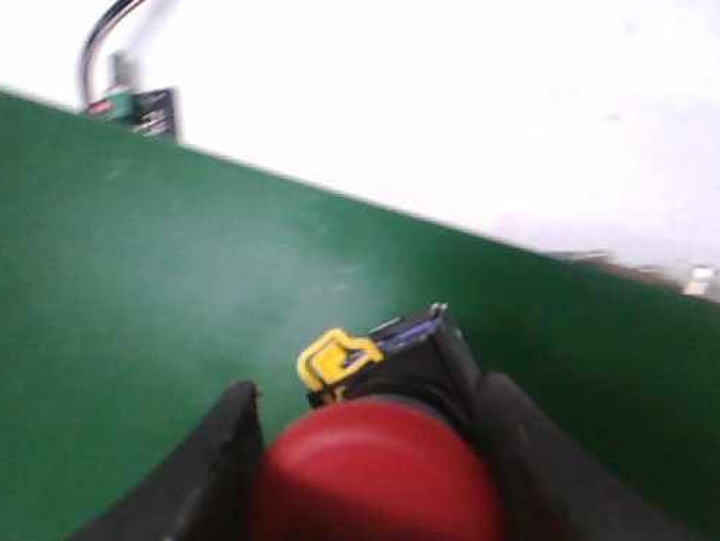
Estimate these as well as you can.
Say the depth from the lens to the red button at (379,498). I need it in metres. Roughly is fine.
About 0.09 m.
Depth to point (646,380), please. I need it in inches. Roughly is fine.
About 8 in.
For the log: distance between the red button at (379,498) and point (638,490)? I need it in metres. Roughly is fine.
About 0.14 m.
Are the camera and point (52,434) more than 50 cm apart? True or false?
False.
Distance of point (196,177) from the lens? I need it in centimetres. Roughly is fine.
About 21 cm.
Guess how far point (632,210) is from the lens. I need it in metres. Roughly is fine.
About 0.27 m.
